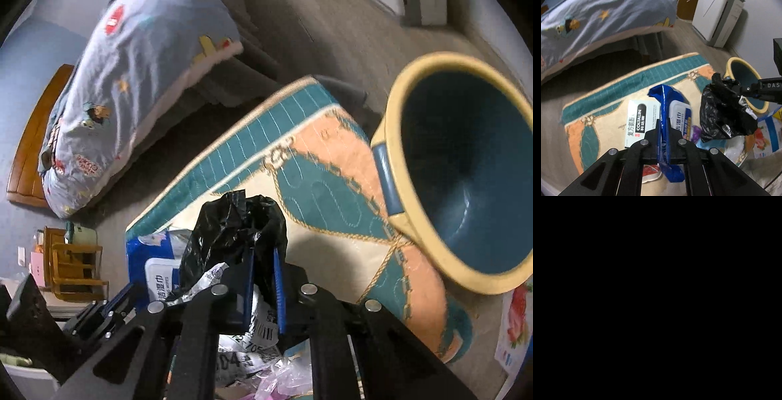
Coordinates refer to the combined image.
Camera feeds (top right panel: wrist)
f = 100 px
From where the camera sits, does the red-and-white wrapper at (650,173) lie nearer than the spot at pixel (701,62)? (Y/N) Y
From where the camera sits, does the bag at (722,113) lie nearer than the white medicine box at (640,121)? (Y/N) Y
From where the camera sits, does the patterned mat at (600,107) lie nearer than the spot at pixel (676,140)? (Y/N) N
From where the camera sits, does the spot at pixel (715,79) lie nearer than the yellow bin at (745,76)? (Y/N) Y
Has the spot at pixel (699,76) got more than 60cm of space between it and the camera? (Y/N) N
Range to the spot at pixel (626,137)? 190mm
